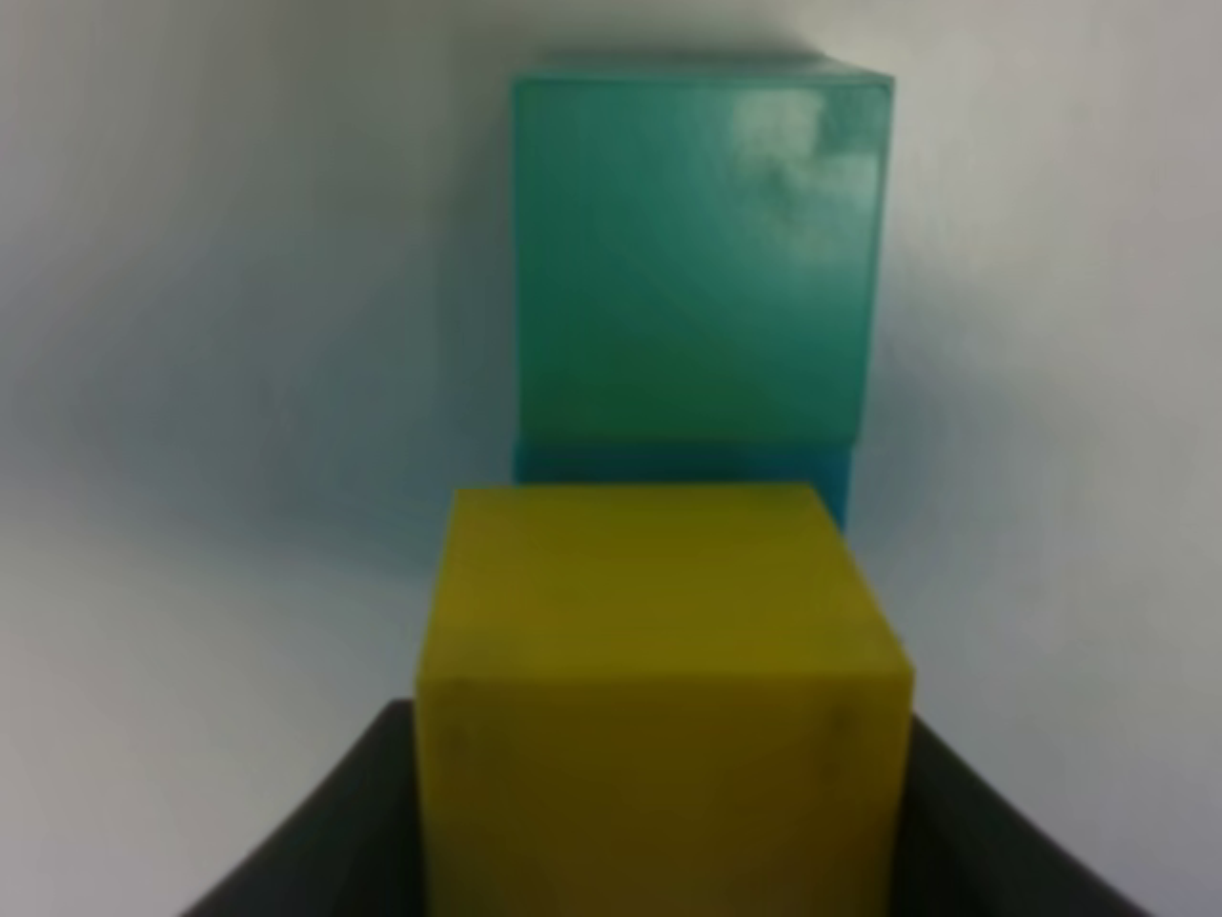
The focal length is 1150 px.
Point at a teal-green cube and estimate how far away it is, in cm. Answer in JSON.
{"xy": [697, 258], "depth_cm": 13.8}
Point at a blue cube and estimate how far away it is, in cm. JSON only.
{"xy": [678, 465], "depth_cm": 14.8}
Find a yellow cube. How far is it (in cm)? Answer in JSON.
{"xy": [657, 698], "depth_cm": 10.0}
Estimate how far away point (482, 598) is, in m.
0.110
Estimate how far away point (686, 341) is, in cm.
14.2
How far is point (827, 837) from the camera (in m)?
0.106
